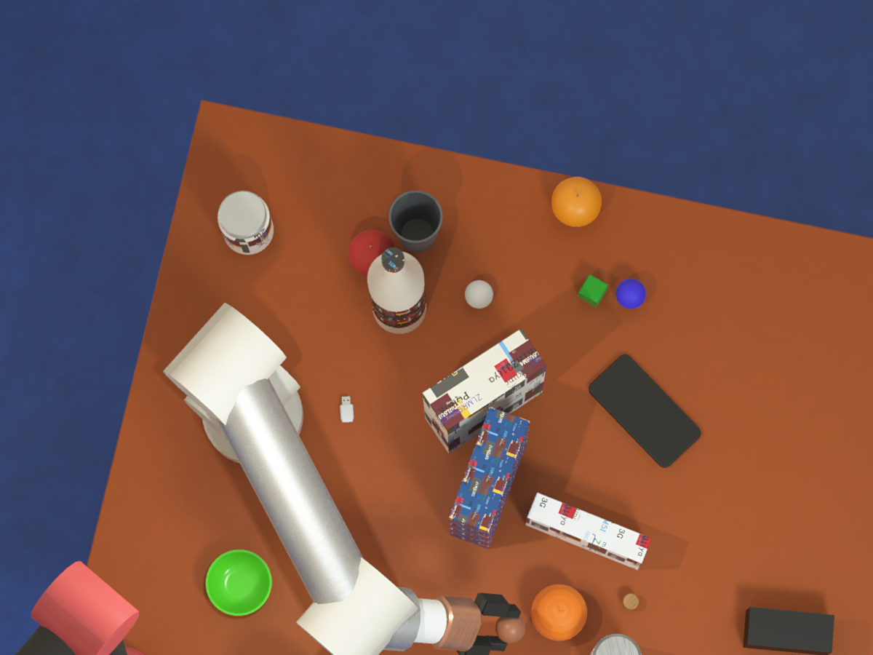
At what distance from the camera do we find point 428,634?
123.42 inches

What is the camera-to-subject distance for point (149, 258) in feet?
14.165

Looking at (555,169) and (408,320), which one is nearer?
(408,320)

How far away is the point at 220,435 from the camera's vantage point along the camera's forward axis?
339.2 cm

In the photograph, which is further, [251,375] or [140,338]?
[140,338]

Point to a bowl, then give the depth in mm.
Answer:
(238, 582), 3381 mm

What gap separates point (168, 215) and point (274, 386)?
3.876ft

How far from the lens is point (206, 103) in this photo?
138.79 inches

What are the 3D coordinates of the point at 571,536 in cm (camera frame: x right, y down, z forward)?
(18.3, 28.2, 331.4)

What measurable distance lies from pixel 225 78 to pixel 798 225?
4.287 ft

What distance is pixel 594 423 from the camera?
342.3 centimetres

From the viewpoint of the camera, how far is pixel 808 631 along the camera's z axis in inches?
130.11

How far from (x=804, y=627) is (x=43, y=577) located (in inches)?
58.22

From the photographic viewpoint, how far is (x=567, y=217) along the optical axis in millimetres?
3433

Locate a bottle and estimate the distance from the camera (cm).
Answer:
[397,291], 324.4 cm

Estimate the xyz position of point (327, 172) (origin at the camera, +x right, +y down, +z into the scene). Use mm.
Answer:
(-157, -222, 3502)

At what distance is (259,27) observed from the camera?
4401 mm

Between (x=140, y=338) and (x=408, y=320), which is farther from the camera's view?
(x=140, y=338)

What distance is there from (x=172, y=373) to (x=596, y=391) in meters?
0.677
